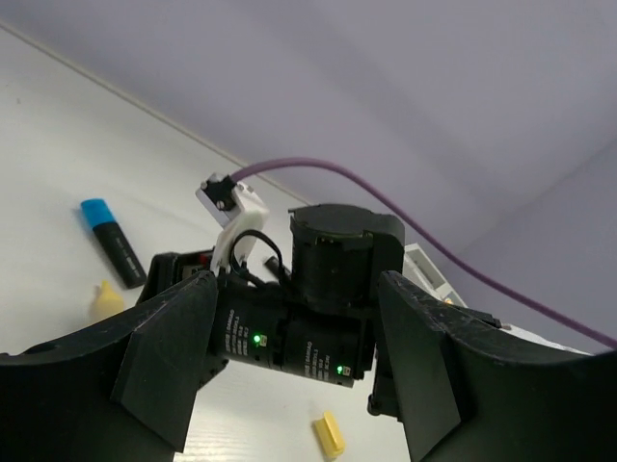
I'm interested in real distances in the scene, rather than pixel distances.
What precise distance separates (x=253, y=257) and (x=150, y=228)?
151 millimetres

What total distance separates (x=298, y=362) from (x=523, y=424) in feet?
0.628

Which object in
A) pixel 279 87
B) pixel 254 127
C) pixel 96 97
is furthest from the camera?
pixel 254 127

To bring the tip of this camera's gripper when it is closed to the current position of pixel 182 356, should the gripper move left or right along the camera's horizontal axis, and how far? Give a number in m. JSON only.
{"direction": "left", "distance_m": 0.032}

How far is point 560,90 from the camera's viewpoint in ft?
2.461

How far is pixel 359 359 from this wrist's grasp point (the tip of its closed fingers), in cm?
10.1

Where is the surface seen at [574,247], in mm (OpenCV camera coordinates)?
(592, 25, 841)

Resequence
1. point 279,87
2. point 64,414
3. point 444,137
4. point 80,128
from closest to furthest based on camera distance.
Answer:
point 64,414, point 80,128, point 279,87, point 444,137

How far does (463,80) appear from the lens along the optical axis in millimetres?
698

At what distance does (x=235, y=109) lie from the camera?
663 mm

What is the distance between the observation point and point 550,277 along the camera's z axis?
855 mm

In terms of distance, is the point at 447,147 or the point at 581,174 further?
the point at 581,174

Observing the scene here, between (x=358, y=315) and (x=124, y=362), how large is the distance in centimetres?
16.1

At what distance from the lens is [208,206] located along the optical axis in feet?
0.890

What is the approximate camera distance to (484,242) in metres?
1.020

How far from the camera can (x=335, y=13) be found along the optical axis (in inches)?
22.94

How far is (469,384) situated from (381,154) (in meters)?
0.757

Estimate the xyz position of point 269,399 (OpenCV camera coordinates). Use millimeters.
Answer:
(-44, 173, 398)

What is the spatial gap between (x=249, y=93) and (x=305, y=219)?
1.649 ft

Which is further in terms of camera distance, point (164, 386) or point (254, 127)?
point (254, 127)

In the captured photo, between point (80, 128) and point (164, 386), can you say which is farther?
point (80, 128)

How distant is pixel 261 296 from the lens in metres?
0.247

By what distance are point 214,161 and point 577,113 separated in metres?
0.762

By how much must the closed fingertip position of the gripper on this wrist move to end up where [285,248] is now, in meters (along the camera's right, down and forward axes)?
(-0.036, 0.004, 0.469)

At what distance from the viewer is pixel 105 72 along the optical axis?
582 millimetres

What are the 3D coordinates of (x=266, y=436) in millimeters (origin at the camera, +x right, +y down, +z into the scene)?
(-44, 196, 367)

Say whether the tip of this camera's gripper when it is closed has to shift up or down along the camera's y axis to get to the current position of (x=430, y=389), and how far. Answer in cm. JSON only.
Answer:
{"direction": "down", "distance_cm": 1.9}
